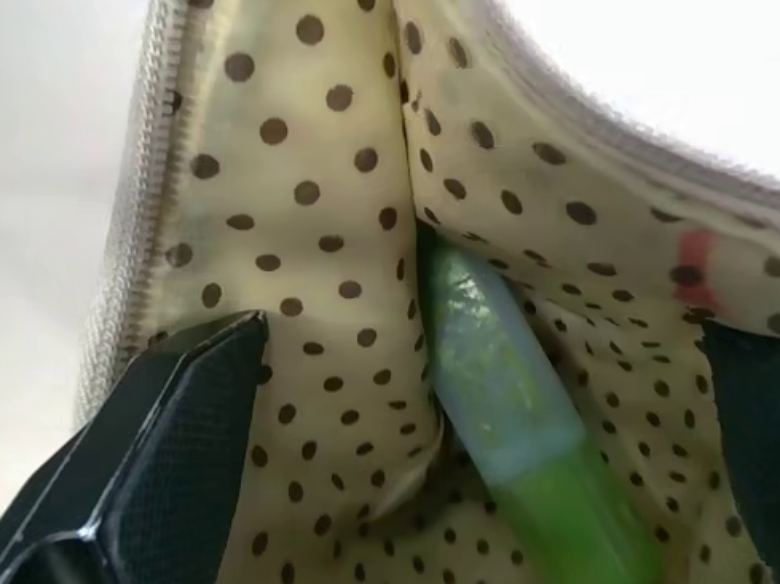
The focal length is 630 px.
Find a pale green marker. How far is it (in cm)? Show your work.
Location: (523, 441)
Edge pixels: (466, 449), (567, 391)
Size in pixels = sqrt((567 - 466)^2 + (449 - 391)^2) = 116 px
True size: about 2.1 cm
Depth = focal length * true size / size in pixels = 630 * 2.1 / 116 = 11.4 cm
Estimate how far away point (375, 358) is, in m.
0.11
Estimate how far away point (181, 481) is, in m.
0.07
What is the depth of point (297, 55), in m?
0.08
